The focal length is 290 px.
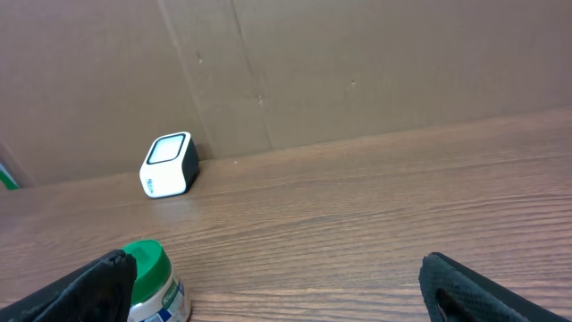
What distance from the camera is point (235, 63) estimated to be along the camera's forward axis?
23.05 inches

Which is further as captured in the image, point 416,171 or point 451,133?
point 451,133

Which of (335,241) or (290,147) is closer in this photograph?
(335,241)

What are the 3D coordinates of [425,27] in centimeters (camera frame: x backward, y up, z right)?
(-50.1, 23.0, 24.8)

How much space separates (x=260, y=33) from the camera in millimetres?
552

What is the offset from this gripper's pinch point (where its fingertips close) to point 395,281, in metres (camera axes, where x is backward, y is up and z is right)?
(-0.195, -0.087, 0.113)

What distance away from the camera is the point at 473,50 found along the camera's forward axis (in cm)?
50.5

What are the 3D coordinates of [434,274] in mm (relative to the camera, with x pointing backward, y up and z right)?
(-88, -35, 46)

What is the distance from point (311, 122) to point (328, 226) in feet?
0.940

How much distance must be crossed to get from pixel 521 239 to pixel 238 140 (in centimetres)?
52.5

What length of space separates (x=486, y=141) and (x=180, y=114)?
0.609 metres

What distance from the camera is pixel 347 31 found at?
0.525 metres

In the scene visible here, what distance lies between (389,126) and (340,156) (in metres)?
0.128

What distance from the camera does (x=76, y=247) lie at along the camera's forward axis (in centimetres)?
48.4

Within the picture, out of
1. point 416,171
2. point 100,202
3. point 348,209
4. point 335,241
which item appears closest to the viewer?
point 335,241

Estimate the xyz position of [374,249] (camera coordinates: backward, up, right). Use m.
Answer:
(-0.333, -0.103, 0.104)

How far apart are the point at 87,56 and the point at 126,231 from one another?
41.2 cm

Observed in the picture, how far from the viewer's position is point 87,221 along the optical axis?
1.832 feet

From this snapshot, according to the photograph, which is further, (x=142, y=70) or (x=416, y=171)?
(x=142, y=70)

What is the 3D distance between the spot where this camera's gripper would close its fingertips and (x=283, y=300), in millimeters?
233

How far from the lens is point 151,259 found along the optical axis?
271 millimetres

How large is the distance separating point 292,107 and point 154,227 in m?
0.349

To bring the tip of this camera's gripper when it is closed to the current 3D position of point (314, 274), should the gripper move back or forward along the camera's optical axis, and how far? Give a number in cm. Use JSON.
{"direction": "forward", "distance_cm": 22.7}

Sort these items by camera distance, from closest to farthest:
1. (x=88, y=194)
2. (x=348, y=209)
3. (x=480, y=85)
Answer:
1. (x=348, y=209)
2. (x=480, y=85)
3. (x=88, y=194)

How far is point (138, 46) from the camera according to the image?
1.982 ft

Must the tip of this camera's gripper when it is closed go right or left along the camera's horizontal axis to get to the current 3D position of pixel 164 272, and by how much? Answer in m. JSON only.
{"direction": "left", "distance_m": 0.112}

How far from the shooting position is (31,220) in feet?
2.044
